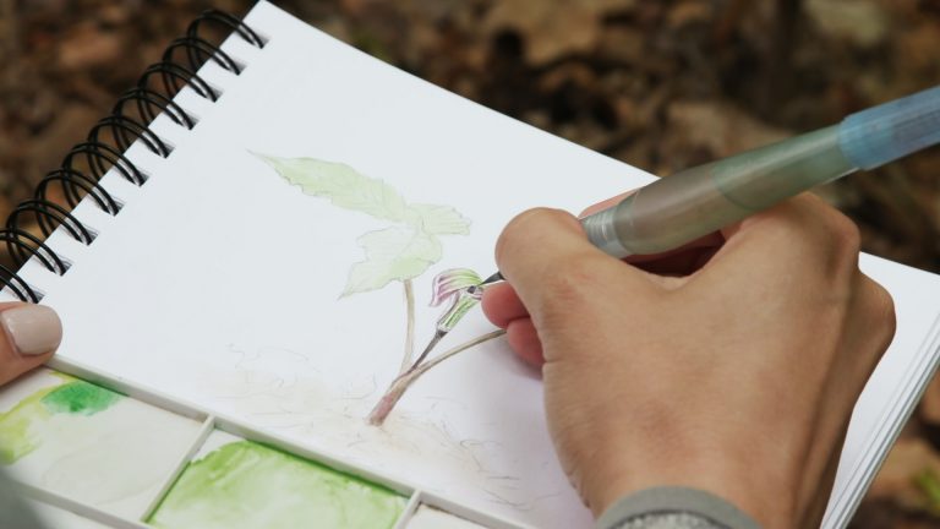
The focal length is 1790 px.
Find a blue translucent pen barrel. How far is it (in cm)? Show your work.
Position in the image: (716, 195)
Edge pixels: (591, 241), (841, 148)
Size in pixels = √((841 - 591)² + (241 - 148)²) = 267 px
Physical size ≈ 5.8 cm
Distance = focal length · physical size / size in pixels = 1790 · 5.8 / 267 = 38.9 cm
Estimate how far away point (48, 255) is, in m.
0.438
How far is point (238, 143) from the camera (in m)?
0.467
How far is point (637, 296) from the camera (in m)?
0.384
